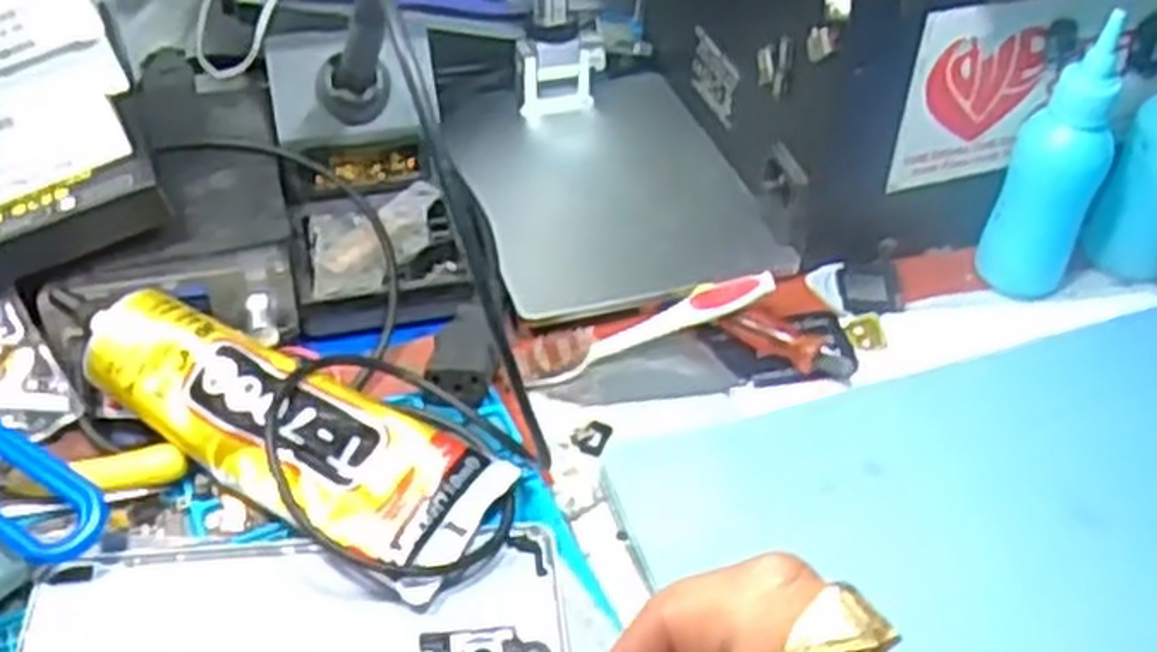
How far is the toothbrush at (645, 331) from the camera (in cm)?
43.1
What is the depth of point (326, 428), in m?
0.365
